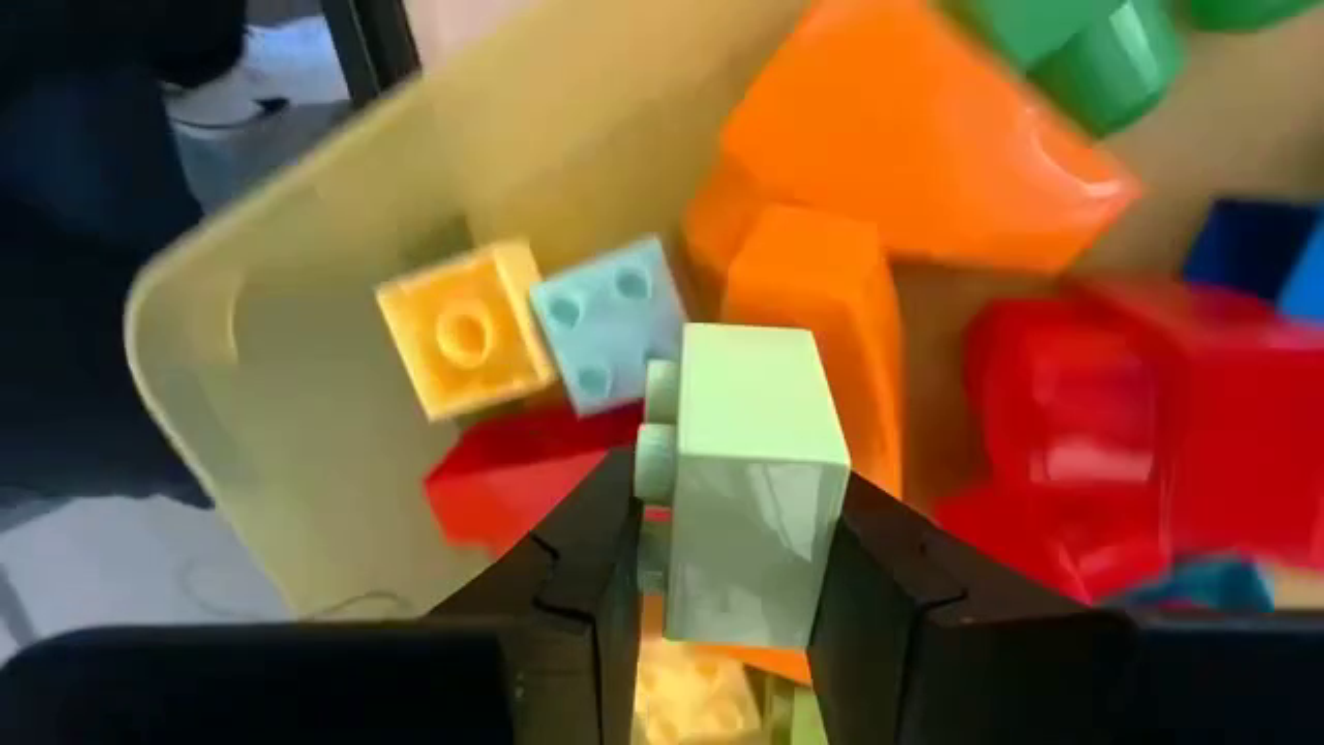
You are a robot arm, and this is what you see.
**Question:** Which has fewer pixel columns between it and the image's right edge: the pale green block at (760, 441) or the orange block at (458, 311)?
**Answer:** the pale green block

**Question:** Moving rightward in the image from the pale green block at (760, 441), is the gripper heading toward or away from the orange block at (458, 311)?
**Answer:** away from

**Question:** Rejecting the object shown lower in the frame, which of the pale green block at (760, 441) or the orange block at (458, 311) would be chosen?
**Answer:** the orange block

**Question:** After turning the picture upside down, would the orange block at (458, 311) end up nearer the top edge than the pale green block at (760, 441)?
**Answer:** no

